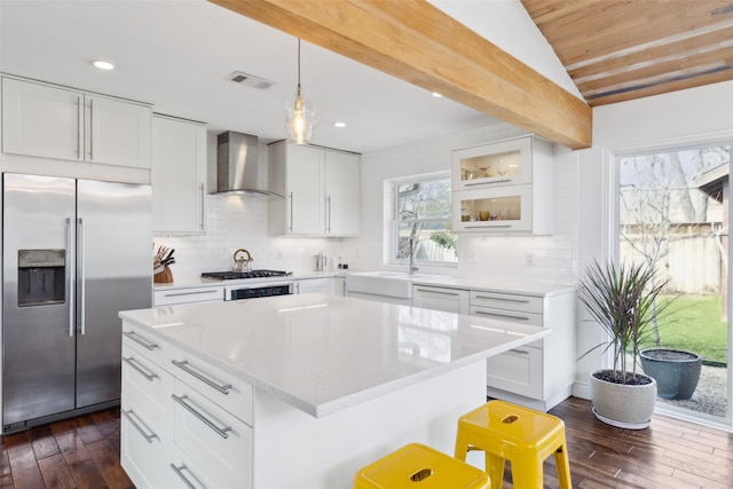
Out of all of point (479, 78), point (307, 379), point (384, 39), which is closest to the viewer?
point (307, 379)

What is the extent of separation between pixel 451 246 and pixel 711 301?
2251mm

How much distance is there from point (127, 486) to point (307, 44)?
262cm

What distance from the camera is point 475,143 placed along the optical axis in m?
4.26

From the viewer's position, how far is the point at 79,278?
3102 millimetres

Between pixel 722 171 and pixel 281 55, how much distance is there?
3.14 m

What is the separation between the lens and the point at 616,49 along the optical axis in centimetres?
288

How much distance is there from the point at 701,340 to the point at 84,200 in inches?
182

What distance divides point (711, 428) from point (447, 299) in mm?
2024

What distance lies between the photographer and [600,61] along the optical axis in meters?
3.02

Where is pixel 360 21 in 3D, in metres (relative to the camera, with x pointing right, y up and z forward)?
(-0.03, 0.90, 1.75)

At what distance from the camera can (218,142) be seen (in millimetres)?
4566

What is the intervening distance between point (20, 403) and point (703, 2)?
4.95 meters

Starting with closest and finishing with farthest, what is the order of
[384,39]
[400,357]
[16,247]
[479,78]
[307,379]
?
1. [307,379]
2. [400,357]
3. [384,39]
4. [479,78]
5. [16,247]

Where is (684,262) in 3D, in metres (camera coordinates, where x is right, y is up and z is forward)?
(2.37, -0.14, 3.21)

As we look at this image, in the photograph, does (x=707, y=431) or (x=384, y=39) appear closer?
(x=384, y=39)

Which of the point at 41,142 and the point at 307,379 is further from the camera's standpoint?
the point at 41,142

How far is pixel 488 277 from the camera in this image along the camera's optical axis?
4191mm

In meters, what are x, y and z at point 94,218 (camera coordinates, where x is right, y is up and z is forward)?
(-2.00, 0.19, 3.17)

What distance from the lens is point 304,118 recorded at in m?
2.21

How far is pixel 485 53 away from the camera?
2.39 meters

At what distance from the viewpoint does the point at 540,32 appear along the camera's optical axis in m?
2.89
